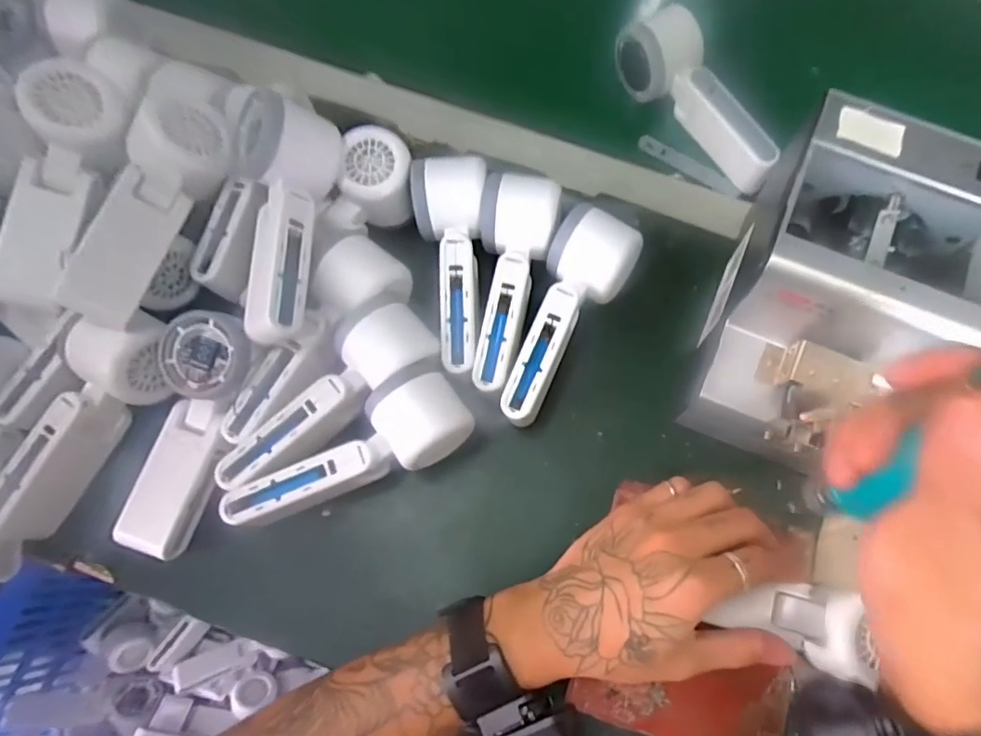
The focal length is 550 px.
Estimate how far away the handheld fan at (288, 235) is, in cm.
36.5
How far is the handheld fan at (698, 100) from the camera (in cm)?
44.9
